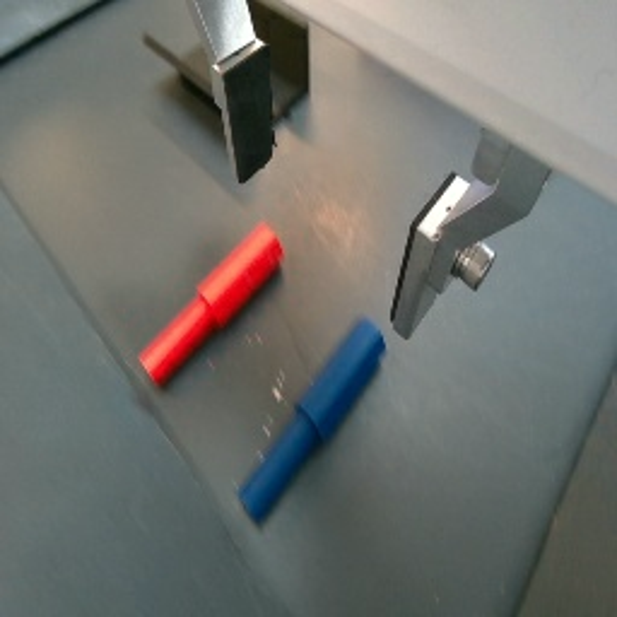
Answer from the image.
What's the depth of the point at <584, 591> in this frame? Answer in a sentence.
I'd say 15.4 centimeters.
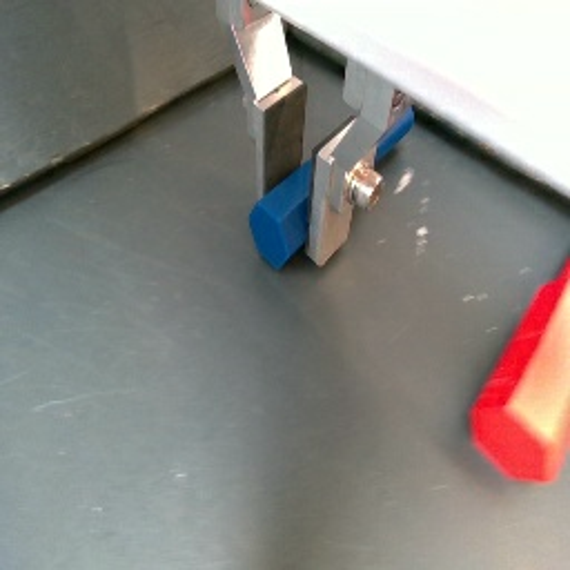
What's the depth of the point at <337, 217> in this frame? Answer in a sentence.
I'd say 13.6 centimeters.
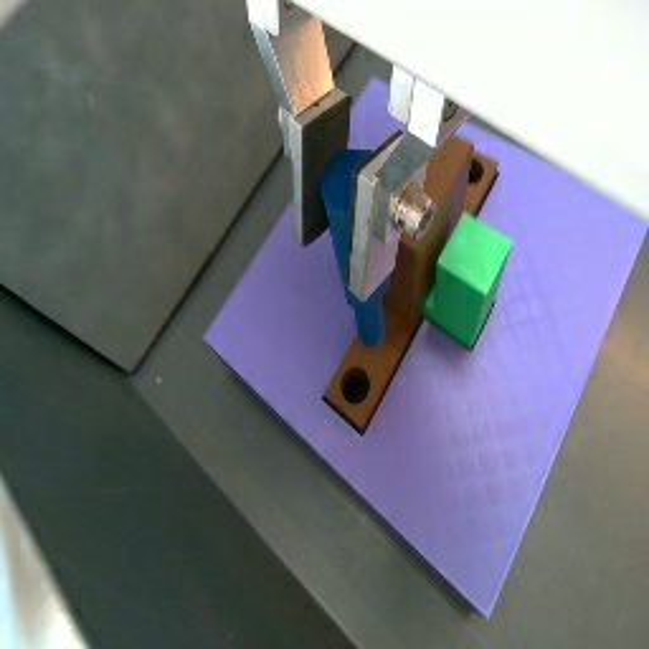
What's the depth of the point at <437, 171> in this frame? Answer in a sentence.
I'd say 21.2 centimeters.
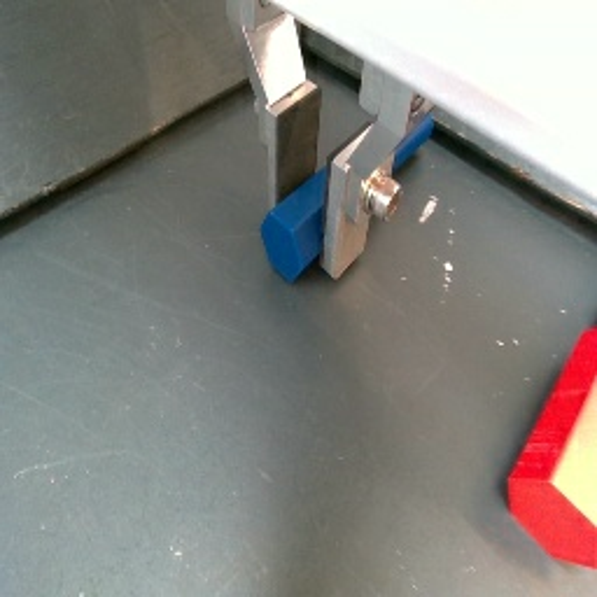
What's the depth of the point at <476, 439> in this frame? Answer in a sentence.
I'd say 11.4 centimeters.
